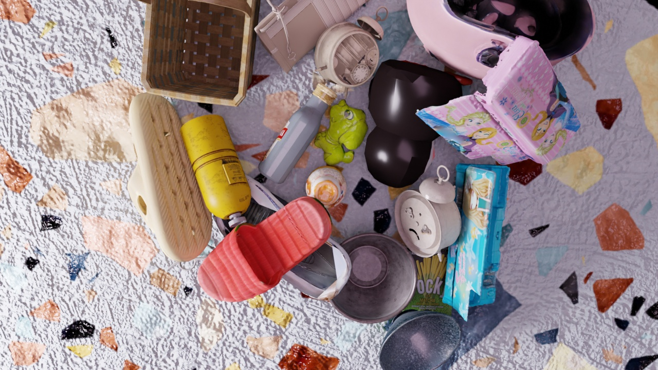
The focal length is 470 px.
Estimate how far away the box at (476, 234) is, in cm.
71.8
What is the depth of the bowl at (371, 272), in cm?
75.7
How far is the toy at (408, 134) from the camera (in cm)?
69.2
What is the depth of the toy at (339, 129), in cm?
74.3
